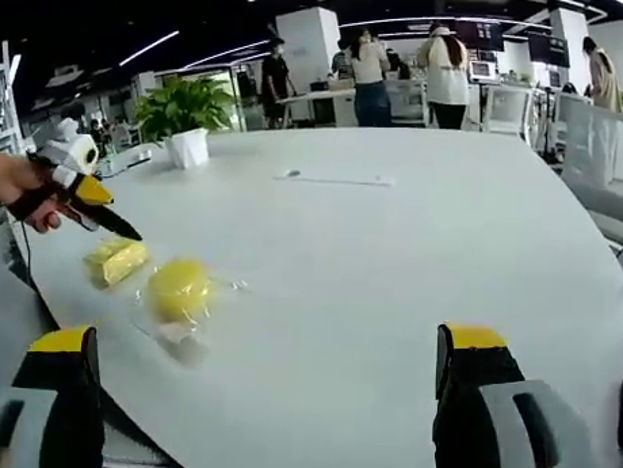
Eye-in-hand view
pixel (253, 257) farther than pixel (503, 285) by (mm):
119
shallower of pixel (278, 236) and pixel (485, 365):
pixel (485, 365)
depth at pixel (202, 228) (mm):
496
